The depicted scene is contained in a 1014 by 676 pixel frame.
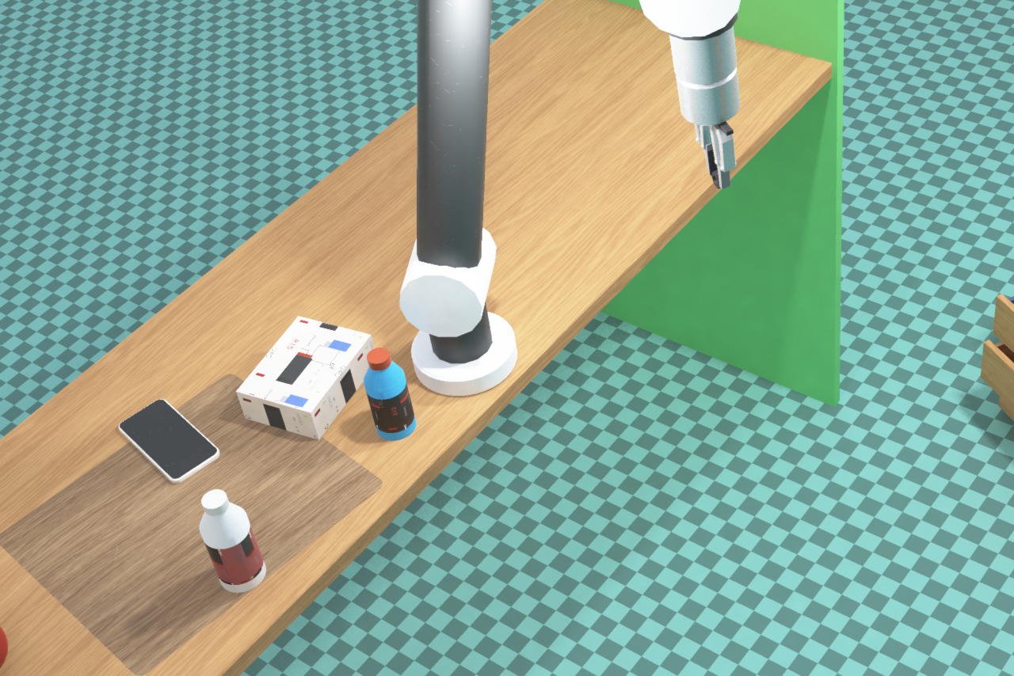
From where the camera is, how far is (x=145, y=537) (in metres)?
2.031

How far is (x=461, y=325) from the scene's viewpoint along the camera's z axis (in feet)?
6.777

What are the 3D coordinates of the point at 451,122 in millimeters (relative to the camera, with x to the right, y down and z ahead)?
(-66, -254, 1865)

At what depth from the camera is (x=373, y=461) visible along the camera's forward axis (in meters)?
2.075

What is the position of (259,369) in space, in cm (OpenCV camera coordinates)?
(-33.6, 4.3, 215.7)

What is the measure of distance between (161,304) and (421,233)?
1781mm

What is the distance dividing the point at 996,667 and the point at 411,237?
121.5 cm

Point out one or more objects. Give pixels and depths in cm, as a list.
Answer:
- box (306, 377): 213.2 cm
- phone (169, 441): 214.3 cm

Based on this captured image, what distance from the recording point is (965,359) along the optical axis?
318.2 centimetres

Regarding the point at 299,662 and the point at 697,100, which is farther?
the point at 299,662

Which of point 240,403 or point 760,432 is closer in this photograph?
point 240,403

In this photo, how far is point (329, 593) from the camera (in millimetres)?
2958

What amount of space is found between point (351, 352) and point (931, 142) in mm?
2025

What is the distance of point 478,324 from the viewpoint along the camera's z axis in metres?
2.110

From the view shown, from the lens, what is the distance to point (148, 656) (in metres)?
1.888

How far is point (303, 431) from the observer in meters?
2.119

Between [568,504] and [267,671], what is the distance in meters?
0.644
